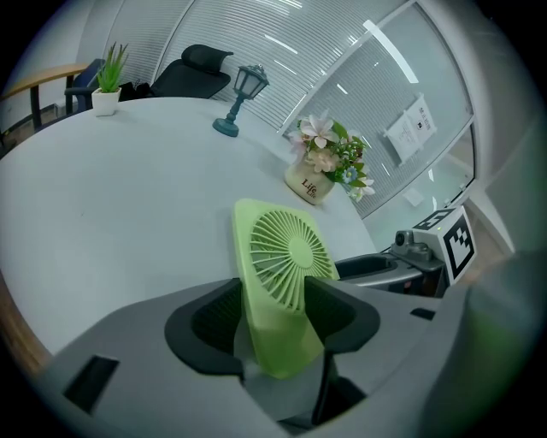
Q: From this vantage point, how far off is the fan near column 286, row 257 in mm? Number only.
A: 108
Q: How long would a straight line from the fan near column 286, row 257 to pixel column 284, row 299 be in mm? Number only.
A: 35
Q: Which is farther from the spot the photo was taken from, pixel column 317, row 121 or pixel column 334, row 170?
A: pixel column 334, row 170
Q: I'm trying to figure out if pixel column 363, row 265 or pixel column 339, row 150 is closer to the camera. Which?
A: pixel column 363, row 265
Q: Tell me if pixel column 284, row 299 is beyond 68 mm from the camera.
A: Yes.
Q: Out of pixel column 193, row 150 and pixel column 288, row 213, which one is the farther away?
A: pixel column 193, row 150
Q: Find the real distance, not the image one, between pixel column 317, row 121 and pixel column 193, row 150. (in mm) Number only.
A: 230
